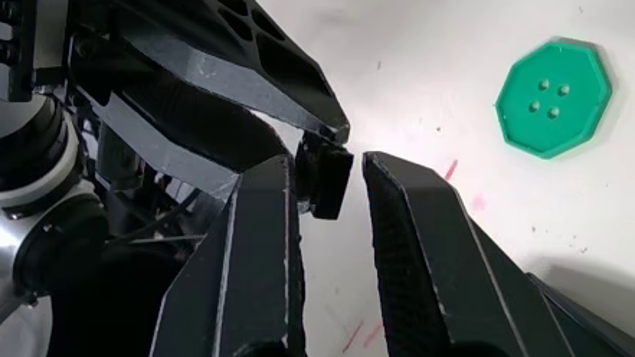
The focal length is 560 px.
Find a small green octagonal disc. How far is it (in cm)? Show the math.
Location: (556, 91)
Endpoints: (501, 124), (605, 72)
Span in pixels = √((605 - 501)² + (124 - 72)²) = 116 px
True span ≈ 4.4 cm
Distance = focal length × true span / span in pixels = 560 × 4.4 / 116 = 21.2 cm
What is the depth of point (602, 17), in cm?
21.0
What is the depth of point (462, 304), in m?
0.061
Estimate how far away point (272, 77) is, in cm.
11.0
